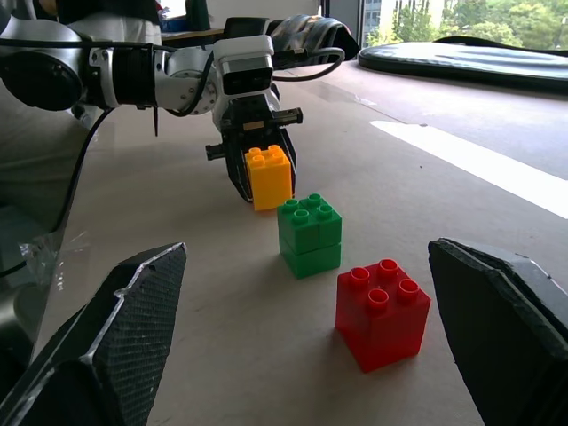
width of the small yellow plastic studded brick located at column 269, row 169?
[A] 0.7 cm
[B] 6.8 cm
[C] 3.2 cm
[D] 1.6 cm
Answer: [C] 3.2 cm
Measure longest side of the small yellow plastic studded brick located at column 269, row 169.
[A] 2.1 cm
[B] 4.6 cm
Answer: [B] 4.6 cm
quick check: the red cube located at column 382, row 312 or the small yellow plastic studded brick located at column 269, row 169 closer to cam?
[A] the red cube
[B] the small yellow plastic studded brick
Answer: [A] the red cube
